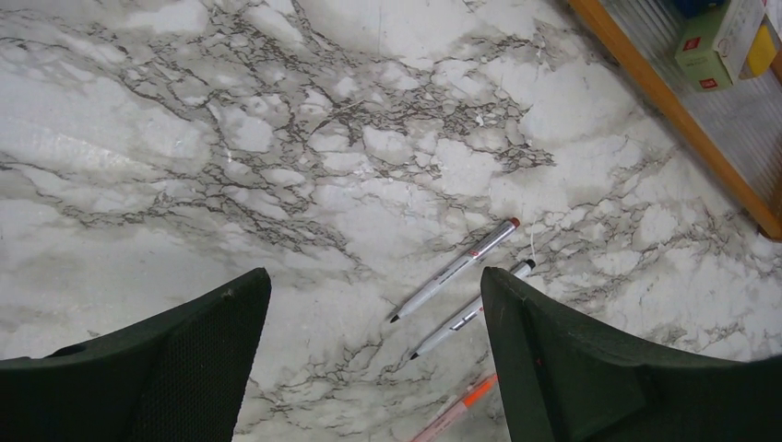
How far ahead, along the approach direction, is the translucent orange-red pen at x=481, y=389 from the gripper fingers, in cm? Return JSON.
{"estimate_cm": 2.7}

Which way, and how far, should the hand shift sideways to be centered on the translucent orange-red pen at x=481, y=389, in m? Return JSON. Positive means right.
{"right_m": 0.081}

